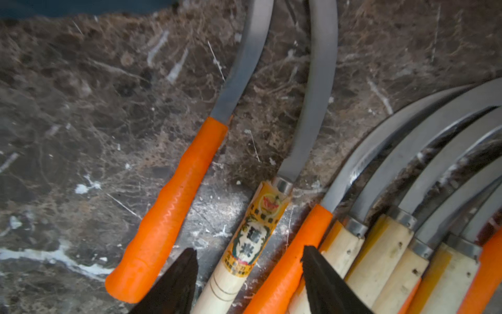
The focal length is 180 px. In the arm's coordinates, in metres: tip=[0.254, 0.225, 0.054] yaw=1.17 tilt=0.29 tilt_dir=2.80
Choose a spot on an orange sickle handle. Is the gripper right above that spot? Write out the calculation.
Orange sickle handle: pixel (129, 281)
Going straight down, the gripper lands at: (252, 230)
Gap right in the picture ~ -0.086 m
Gap up in the picture ~ -0.038 m
Picture right, in the arm's axes = (cos(yaw), sin(yaw)) = (cos(1.17), sin(1.17)) = (0.390, 0.921)
Picture up, in the arm's axes = (-sin(yaw), cos(yaw)) = (-0.921, 0.390)
Move = gap right * picture right + gap up * picture up = -0.086 * (0.390, 0.921) + (-0.038) * (-0.921, 0.390) = (0.001, -0.094) m
Goal = tip + move = (0.254, 0.225) + (0.001, -0.094) = (0.255, 0.131) m
Length of the move = sqrt(0.001**2 + (-0.094)**2) = 0.094 m
Lined up (within 0.02 m)? 0.094 >= 0.02, so no
